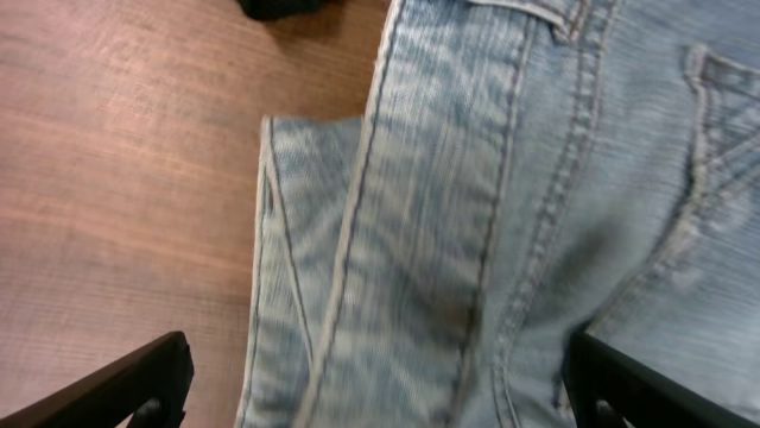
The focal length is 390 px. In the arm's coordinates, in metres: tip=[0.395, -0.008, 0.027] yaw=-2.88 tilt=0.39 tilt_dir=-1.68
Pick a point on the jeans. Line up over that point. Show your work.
Jeans: pixel (524, 209)
Spot straight below the gripper: (361, 302)
Error right in the picture ≈ 0.059 m
Error up in the picture ≈ 0.033 m
Picture right, in the arm's axes = (cos(yaw), sin(yaw)) = (cos(-2.88), sin(-2.88)) = (-0.966, -0.259)
Picture up, in the arm's axes = (-sin(yaw), cos(yaw)) = (0.259, -0.966)
Move = error right × picture right + error up × picture up = 0.059 × (-0.966, -0.259) + 0.033 × (0.259, -0.966) = (-0.048, -0.047) m
Target = tip + move = (0.395, -0.008) + (-0.048, -0.047) = (0.347, -0.055) m
Distance to move = √((-0.048)² + (-0.047)²) = 0.067 m
Already lined up (within 0.02 m)? 0.067 ≥ 0.02, so no
